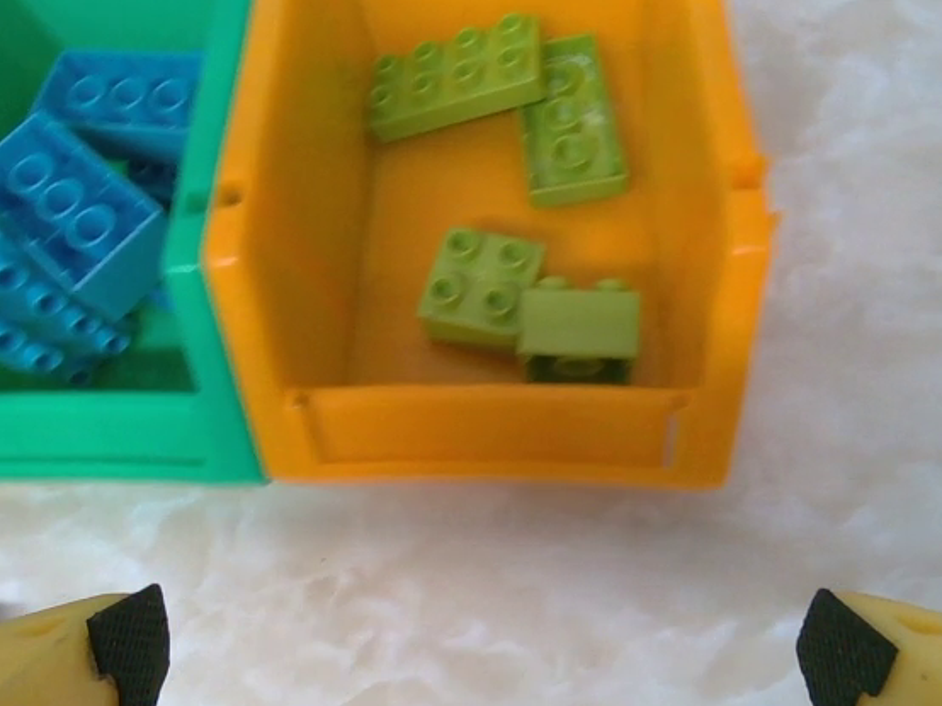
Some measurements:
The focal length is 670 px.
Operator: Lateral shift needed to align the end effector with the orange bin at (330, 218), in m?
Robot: left: 0.044 metres
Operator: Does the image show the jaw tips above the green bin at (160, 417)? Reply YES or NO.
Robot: NO
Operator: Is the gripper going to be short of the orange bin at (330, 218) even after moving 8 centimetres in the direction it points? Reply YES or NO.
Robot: YES
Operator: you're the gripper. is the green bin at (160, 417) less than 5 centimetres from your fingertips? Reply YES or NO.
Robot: NO
